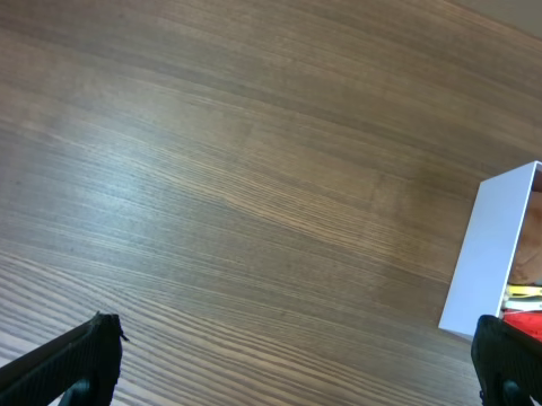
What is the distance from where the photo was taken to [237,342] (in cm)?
38.4

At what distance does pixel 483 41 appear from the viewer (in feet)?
1.596

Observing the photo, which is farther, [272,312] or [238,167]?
[238,167]

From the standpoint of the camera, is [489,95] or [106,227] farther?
[489,95]

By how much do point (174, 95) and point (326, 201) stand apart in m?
0.215

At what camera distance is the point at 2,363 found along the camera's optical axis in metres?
0.366

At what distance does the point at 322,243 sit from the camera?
412mm

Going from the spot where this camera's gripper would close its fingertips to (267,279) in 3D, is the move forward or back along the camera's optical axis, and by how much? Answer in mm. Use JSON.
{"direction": "forward", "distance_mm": 304}

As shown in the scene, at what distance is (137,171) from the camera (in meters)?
0.413

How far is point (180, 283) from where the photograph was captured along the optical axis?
0.392 metres

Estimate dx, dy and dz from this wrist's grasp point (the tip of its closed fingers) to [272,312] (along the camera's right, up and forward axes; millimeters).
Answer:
(-4, -84, 298)

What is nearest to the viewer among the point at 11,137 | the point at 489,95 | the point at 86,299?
the point at 86,299

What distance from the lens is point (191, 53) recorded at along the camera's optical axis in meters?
0.447

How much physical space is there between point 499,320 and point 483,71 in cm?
50.5

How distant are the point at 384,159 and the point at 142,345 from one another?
337mm

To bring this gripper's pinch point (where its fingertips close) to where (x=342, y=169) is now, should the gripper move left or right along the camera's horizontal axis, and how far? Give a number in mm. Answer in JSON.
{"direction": "right", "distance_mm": 79}

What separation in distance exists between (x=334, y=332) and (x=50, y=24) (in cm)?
47.7

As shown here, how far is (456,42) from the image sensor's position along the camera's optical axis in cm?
48.2

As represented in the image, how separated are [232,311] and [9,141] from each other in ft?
0.978

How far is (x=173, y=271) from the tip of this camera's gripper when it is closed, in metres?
0.320

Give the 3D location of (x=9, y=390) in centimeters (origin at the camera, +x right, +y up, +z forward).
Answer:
(-4.3, -3.1, 6.4)

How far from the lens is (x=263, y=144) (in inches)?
16.96

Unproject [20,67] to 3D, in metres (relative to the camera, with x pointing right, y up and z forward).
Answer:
(-0.277, 0.151, 0.427)

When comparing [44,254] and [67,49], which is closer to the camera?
[44,254]

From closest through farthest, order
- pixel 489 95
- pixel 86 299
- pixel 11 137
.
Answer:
pixel 86 299
pixel 11 137
pixel 489 95

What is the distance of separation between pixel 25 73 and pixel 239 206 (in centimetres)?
28.0

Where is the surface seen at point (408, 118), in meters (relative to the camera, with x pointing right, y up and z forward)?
(0.174, 0.107, 0.453)
